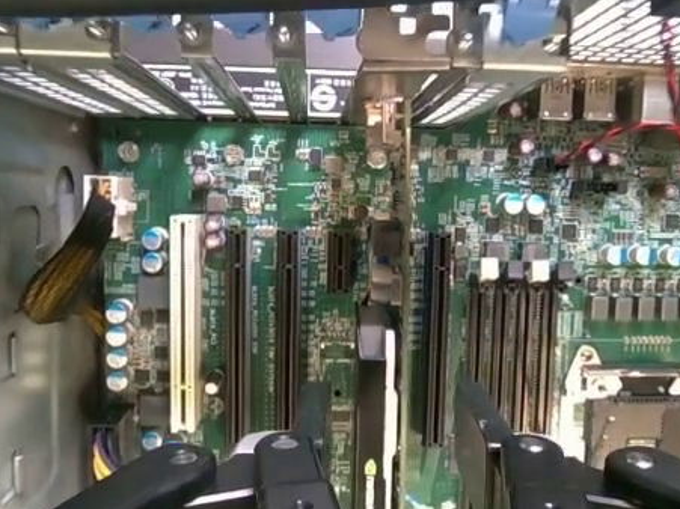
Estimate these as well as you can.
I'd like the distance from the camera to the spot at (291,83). ~6.4 in
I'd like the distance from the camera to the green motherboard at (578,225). ~9.8 in
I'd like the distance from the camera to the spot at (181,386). ~9.2 in
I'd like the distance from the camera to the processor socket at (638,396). ~10.0 in
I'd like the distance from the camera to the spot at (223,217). ~9.6 in
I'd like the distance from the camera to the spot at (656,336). ~10.0 in
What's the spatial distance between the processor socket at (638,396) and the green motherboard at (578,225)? ~3.1 in
